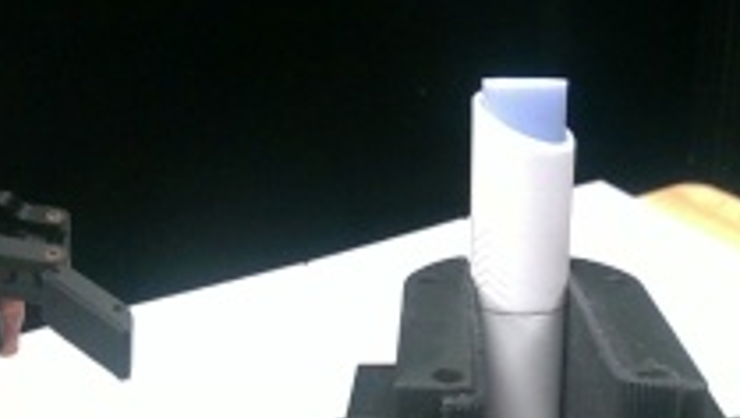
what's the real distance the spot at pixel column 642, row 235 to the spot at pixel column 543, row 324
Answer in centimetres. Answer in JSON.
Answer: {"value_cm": 46.6}
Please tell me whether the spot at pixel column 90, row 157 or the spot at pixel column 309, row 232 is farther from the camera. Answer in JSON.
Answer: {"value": "spot at pixel column 309, row 232"}
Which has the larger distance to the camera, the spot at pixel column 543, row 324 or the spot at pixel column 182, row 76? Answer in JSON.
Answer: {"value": "spot at pixel column 182, row 76"}
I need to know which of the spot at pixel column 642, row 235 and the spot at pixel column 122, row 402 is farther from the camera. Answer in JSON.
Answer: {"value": "spot at pixel column 642, row 235"}
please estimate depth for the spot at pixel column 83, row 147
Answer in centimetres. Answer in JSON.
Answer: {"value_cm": 84.9}
